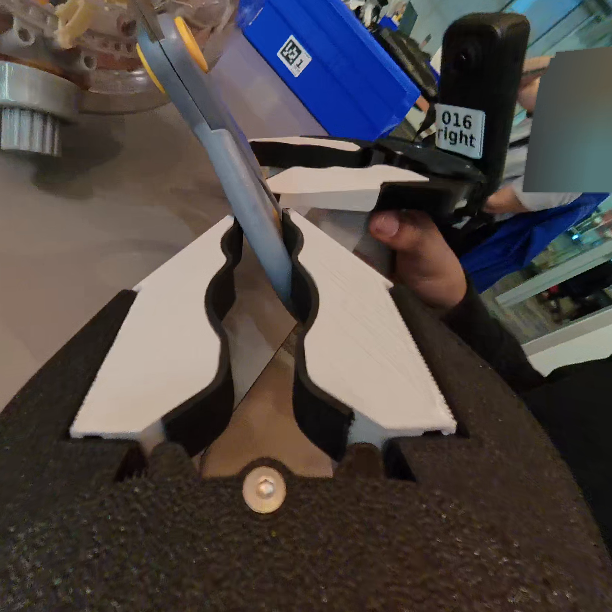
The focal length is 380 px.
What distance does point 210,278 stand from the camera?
95 mm

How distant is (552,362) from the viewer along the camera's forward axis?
2918 millimetres

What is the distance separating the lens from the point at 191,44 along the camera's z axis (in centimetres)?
9.4

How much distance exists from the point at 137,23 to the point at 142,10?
0.054ft

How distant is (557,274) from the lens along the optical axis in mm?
3599

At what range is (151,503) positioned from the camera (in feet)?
0.173

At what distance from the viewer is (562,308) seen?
5.325 m

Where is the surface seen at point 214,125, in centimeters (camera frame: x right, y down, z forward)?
(-2.9, -5.8, 10.9)

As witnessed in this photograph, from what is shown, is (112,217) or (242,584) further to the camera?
(112,217)

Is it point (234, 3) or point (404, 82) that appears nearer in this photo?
point (234, 3)

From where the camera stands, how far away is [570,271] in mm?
3565

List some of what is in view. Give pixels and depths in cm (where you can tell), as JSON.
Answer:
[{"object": "clear bowl", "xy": [119, 74]}, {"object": "blue bin", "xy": [328, 64], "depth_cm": 42.6}]

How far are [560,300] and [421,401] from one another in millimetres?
6170

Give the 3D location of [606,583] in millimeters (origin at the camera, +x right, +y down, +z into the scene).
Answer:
(36, 33, 57)

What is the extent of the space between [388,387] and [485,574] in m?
0.029

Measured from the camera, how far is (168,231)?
0.186 m

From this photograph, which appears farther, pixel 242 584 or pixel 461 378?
pixel 461 378

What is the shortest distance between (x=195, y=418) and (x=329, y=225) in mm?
148
